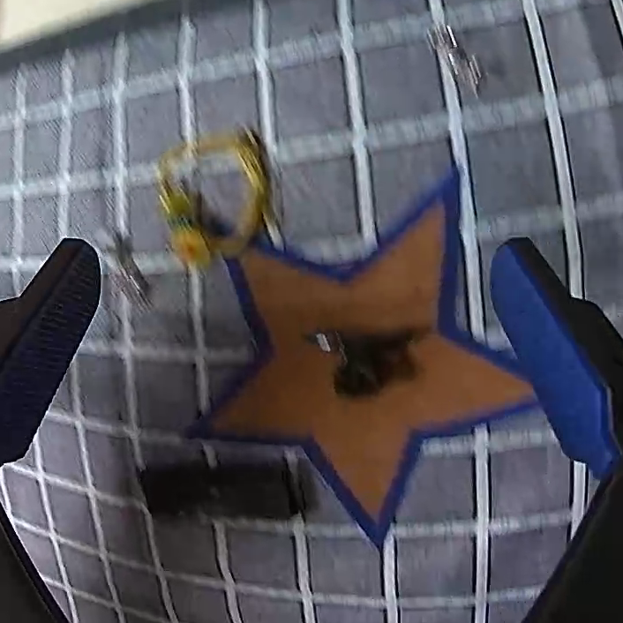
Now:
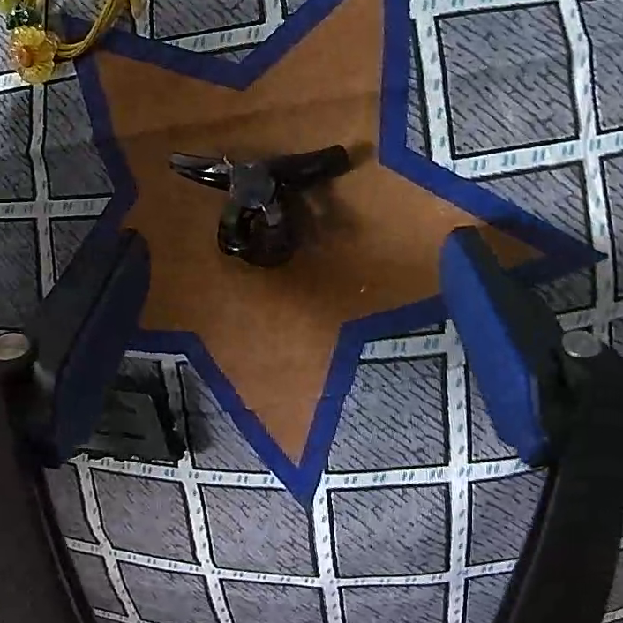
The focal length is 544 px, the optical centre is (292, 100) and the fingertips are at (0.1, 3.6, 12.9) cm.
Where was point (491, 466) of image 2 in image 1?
[503, 523]
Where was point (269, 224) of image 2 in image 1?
[362, 367]
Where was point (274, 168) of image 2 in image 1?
[368, 338]
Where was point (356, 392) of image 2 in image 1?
[417, 474]
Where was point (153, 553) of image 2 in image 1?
[266, 585]
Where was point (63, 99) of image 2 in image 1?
[216, 281]
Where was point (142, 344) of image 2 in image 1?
[272, 442]
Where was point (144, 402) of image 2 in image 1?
[272, 480]
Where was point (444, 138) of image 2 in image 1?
[479, 317]
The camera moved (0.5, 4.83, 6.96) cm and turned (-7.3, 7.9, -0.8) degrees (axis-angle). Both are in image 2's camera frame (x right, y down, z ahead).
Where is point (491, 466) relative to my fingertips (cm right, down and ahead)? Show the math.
Same point in image 1: (503, 523)
Lens distortion: too large to triangulate
Depth by eye ≈ 11.4 cm
Right of the camera ≈ 5.3 cm
Down from the camera ≈ 9.8 cm
Offset = (right, down, depth) - fingertips = (5.3, 9.8, 11.4) - (0.1, 3.6, 12.9) = (5.2, 6.2, -1.5) cm
If I closed now, would that point be between the fingertips? no
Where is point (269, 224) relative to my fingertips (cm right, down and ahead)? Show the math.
Same point in image 1: (362, 367)
Lens distortion: too large to triangulate
Depth by eye ≈ 12.6 cm
Right of the camera = (x - centre x) × depth / focal length = (269 - 292) × 12.6 / 544 = -0.5 cm
Down from the camera = (y - centre y) × depth / focal length = (224 - 100) × 12.6 / 544 = 2.9 cm
Offset = (right, down, depth) - fingertips = (-0.5, 2.9, 12.6) - (0.1, 3.6, 12.9) = (-0.6, -0.7, -0.3) cm
If I closed now, would that point be between the fingertips? yes
